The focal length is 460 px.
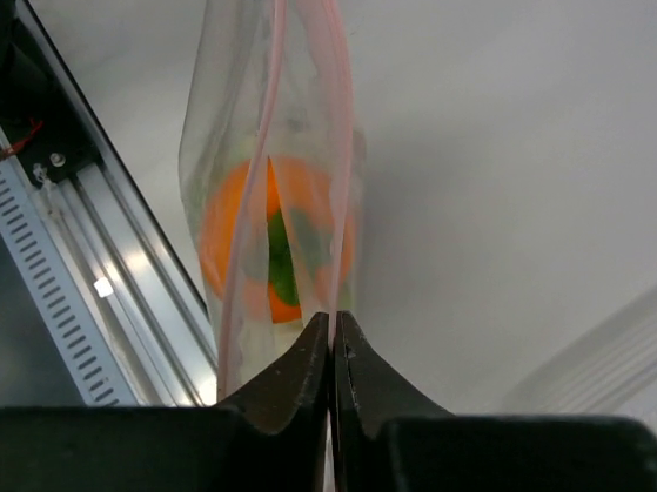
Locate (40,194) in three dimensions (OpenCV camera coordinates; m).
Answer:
(-0.283, -0.051, 0.458)

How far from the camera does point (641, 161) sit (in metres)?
0.436

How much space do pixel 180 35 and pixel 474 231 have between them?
0.372m

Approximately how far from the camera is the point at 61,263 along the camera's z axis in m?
0.440

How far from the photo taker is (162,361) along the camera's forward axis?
411mm

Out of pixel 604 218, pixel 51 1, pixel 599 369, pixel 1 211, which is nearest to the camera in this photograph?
pixel 599 369

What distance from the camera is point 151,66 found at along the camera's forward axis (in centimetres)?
49.3

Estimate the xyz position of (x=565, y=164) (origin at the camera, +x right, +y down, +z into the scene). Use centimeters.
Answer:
(23.1, -7.9, 43.9)

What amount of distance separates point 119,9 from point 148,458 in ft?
1.956

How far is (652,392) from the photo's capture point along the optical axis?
38.1 cm

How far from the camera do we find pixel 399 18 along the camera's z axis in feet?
1.614

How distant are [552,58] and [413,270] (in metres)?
0.271

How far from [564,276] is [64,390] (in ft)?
1.515

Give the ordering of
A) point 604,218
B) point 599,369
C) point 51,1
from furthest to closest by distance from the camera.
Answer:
point 51,1 > point 604,218 > point 599,369

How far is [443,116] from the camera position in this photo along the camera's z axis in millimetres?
460

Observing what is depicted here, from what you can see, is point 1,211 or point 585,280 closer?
point 585,280

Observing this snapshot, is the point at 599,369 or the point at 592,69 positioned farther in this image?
the point at 592,69

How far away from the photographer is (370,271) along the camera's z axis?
0.424 m

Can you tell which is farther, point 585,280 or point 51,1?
point 51,1

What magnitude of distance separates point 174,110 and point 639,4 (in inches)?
19.86

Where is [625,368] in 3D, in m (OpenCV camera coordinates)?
(0.260, 0.107, 0.388)

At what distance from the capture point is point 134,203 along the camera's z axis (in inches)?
17.84

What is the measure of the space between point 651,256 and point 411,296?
0.741 feet
